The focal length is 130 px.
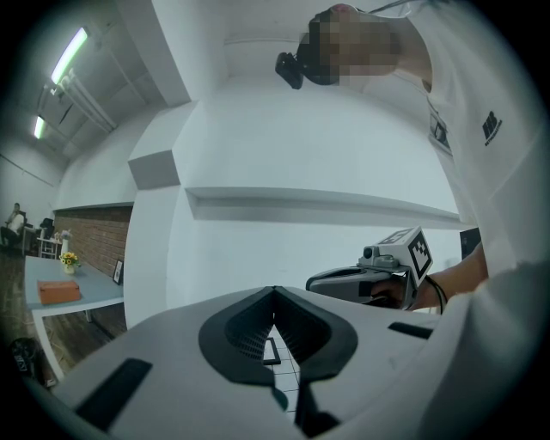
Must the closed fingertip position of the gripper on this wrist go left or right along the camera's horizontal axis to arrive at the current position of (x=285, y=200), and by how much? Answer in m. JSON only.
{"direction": "right", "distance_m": 0.066}

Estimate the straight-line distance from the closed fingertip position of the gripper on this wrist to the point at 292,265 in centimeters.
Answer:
67.2

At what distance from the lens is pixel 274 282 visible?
0.71 meters

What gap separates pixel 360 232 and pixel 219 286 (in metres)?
0.97

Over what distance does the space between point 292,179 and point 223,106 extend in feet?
3.10

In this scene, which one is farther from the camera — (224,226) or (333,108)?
(333,108)

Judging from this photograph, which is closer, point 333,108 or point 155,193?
point 155,193

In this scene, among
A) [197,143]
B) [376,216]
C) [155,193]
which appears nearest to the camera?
[155,193]

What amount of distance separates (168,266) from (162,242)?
0.13 metres

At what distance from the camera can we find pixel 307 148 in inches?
29.61

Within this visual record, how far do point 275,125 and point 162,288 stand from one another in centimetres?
122.1

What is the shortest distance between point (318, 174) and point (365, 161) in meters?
0.41

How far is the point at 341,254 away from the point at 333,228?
0.18 m

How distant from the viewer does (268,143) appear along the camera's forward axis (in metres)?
0.75

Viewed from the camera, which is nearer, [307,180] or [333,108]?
[307,180]

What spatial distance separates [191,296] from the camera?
0.67m

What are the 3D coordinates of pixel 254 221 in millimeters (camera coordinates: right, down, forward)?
(-120, 11, 794)

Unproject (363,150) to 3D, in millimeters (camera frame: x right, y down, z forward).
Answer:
(646, -500, 772)

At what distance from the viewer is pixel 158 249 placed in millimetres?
554

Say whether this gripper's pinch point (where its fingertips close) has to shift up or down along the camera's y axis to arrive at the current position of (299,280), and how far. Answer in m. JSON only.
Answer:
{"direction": "down", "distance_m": 0.308}

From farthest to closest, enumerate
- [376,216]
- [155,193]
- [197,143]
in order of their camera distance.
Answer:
[376,216] > [197,143] > [155,193]

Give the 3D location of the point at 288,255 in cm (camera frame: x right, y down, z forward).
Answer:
(8.4, 21.5, 75.0)

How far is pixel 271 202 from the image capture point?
82.3 cm

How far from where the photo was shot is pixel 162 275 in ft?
1.71

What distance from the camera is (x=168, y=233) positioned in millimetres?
577

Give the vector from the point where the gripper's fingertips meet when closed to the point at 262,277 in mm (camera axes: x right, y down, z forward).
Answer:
(-76, 284, 609)

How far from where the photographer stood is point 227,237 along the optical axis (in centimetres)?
76.8
